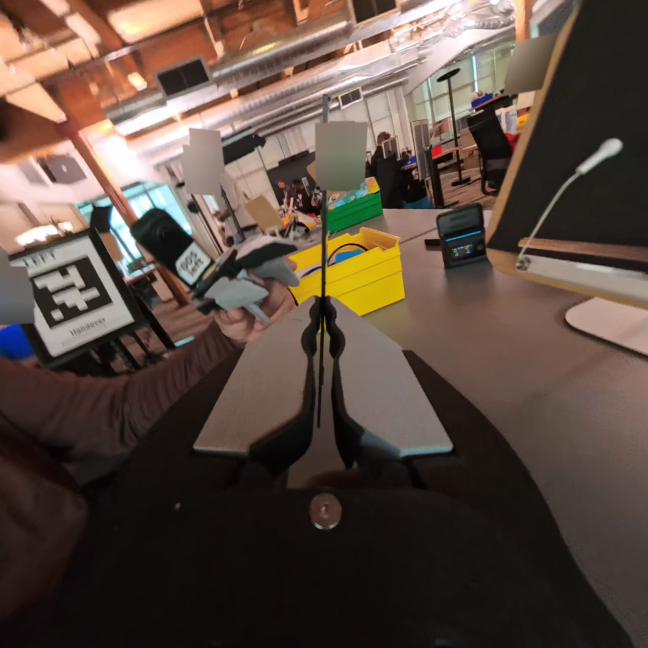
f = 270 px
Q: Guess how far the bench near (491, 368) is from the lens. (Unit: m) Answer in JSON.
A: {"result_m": 0.266}
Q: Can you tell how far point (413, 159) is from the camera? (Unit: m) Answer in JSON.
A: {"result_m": 4.343}
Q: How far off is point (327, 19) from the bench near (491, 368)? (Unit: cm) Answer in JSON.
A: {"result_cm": 519.4}
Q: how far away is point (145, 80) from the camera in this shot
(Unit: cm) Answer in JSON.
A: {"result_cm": 382.2}
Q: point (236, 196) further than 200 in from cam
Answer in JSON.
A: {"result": false}
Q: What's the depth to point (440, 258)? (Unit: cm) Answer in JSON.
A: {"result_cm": 56.1}
